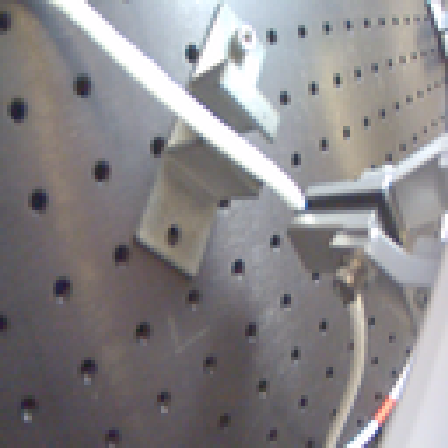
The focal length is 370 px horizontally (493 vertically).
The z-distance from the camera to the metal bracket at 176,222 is 0.141 m.
